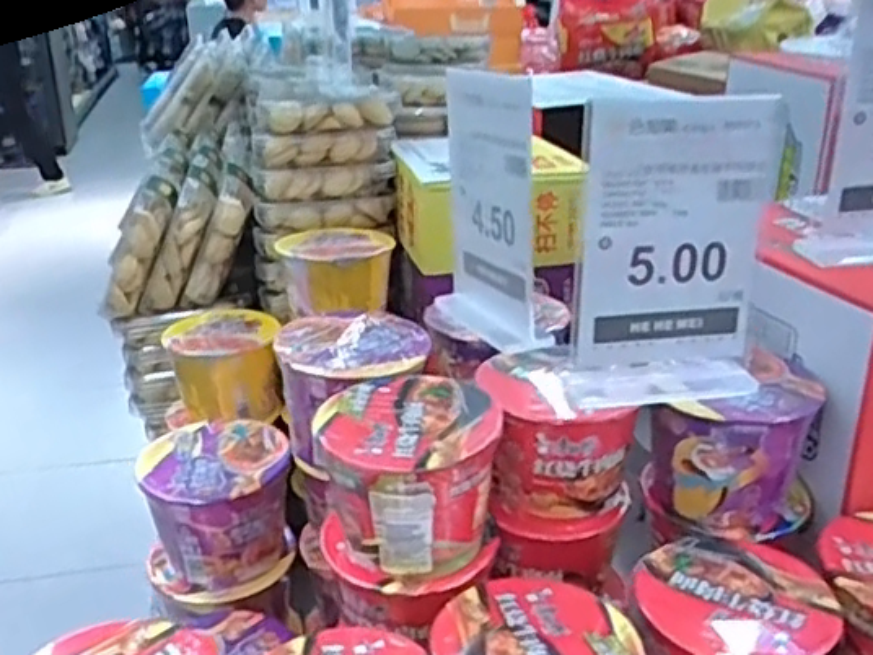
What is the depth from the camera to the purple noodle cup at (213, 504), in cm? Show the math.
Edge pixels: (213, 421), (213, 590)
Actual size across the line of sight ≈ 15.2 cm
Apparent size = 590 - 421 = 169 px
Focal length ≈ 910 px
Depth = focal length · actual size / apparent size = 910 · 15.2 / 169 = 81.8 cm
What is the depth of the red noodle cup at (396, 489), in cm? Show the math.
Edge pixels: (410, 374), (409, 579)
Actual size across the line of sight ≈ 15.1 cm
Apparent size = √((410 - 409)² + (579 - 374)²) = 205 px
Depth = focal length · actual size / apparent size = 910 · 15.1 / 205 = 67.0 cm
